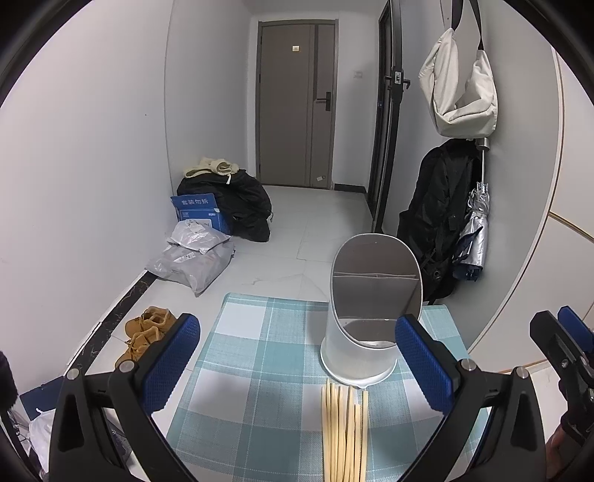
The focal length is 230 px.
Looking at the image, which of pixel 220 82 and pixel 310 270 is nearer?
pixel 310 270

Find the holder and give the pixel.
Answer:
(367,318)

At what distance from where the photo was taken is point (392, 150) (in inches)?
33.43

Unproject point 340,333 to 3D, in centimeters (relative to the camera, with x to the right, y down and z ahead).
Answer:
(4.6, 8.6, 23.3)

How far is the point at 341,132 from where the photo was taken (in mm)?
2137

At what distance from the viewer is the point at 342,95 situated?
191.7cm

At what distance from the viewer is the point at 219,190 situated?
118.0 centimetres

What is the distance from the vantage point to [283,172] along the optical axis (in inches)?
98.03

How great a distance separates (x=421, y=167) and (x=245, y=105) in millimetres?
2143

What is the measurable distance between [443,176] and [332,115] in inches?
81.78

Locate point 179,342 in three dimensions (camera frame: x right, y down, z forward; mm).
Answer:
(-49, 37, 81)

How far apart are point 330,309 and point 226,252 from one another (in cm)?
103.8

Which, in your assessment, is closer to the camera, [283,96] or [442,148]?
[442,148]

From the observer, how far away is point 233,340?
1.093ft

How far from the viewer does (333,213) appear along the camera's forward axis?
1.913m

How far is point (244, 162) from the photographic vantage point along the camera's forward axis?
7.563 ft

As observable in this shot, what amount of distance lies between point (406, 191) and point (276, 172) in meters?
1.795

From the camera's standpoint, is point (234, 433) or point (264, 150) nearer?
point (234, 433)
